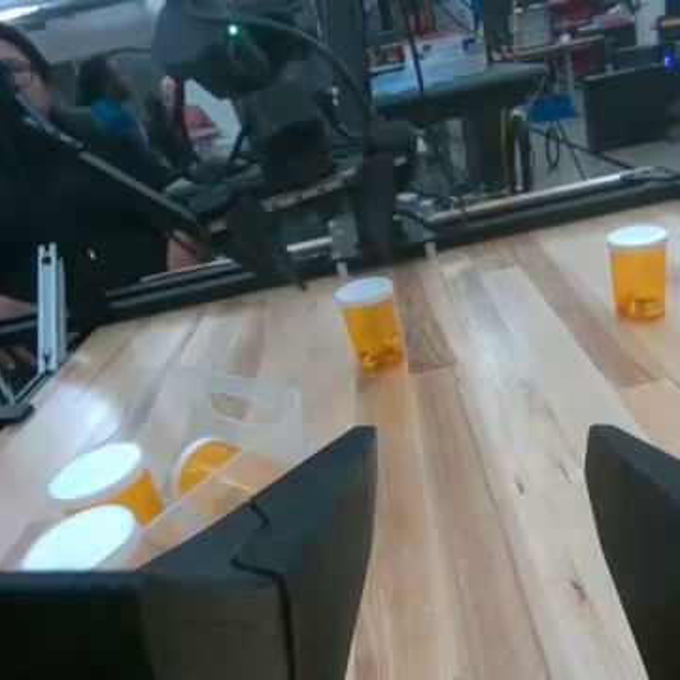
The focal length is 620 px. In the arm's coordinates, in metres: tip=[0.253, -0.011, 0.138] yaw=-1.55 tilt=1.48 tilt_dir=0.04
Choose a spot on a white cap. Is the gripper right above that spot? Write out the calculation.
White cap: at (89, 541)
Going straight down, the gripper lands: below the picture
Error right in the picture ≈ -0.167 m
Error up in the picture ≈ 0.100 m
Picture right, in the arm's axes = (cos(yaw), sin(yaw)) = (cos(-1.55), sin(-1.55)) = (0.021, -1.000)
Picture up, in the arm's axes = (-sin(yaw), cos(yaw)) = (1.000, 0.021)
Move = error right × picture right + error up × picture up = -0.167 × (0.021, -1.000) + 0.100 × (1.000, 0.021) = (0.096, 0.169) m
Target = tip + move = (0.253, -0.011) + (0.096, 0.169) = (0.349, 0.158) m
Length of the move = √(0.096² + 0.169²) = 0.194 m
Lined up (within 0.02 m)? 0.194 ≥ 0.02, so no
